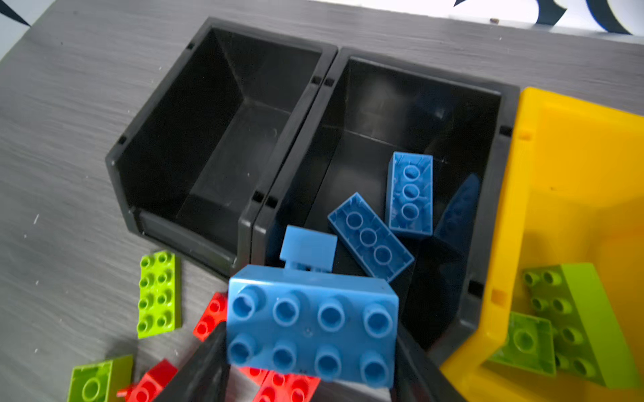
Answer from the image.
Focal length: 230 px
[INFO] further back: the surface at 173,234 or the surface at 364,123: The surface at 364,123
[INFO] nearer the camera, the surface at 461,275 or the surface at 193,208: The surface at 461,275
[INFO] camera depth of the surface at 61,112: 0.294 m
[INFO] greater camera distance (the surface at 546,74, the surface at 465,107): The surface at 546,74
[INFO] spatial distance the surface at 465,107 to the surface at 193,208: 0.242 m
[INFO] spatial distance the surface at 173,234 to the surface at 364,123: 0.185 m
